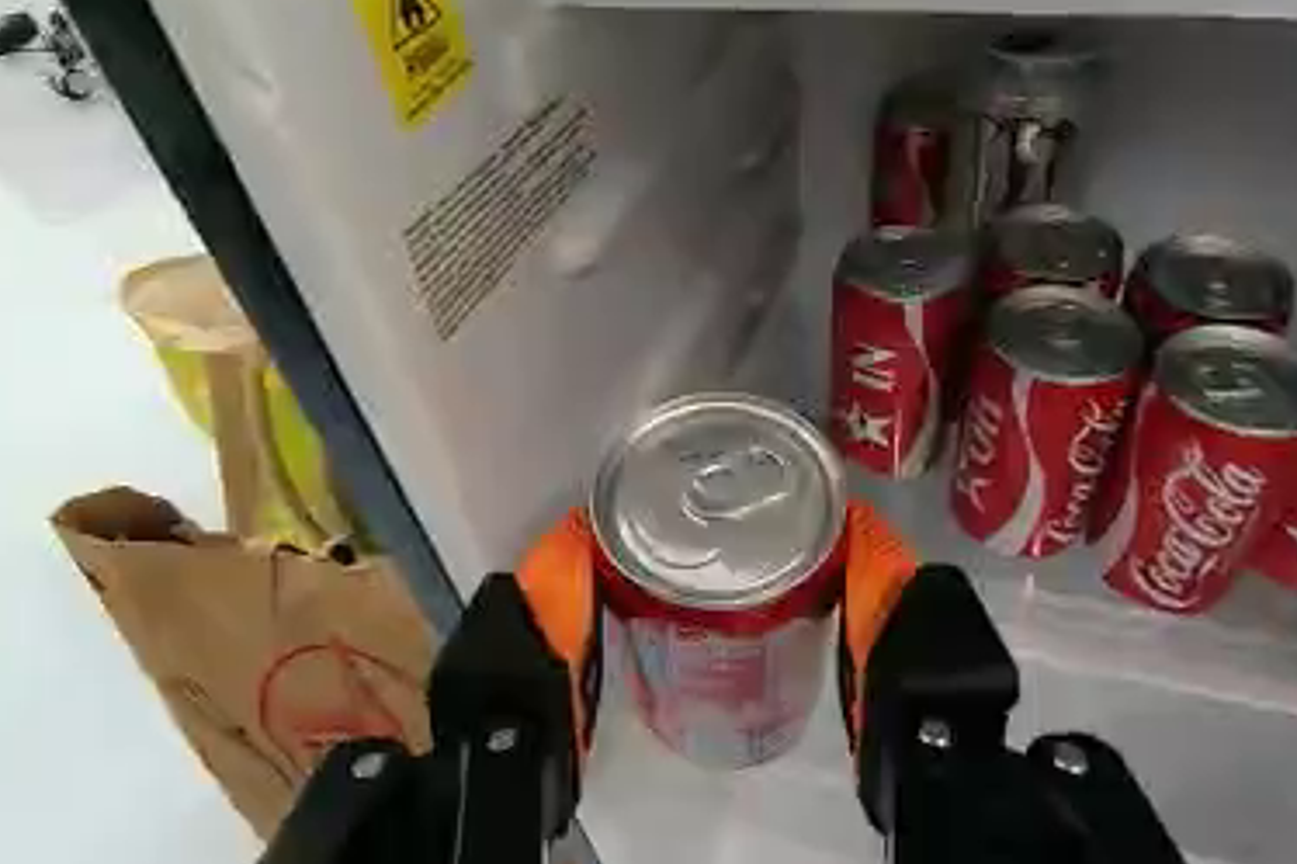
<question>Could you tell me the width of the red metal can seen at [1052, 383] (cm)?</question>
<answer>roughly 5.3 cm</answer>
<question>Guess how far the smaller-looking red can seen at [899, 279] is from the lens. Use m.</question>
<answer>roughly 0.321 m</answer>
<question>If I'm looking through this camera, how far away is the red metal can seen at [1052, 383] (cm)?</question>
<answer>roughly 28.2 cm</answer>
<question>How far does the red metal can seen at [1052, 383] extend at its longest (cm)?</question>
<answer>roughly 10.3 cm</answer>
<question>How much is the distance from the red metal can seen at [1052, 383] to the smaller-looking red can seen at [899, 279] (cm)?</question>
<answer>roughly 7.1 cm</answer>
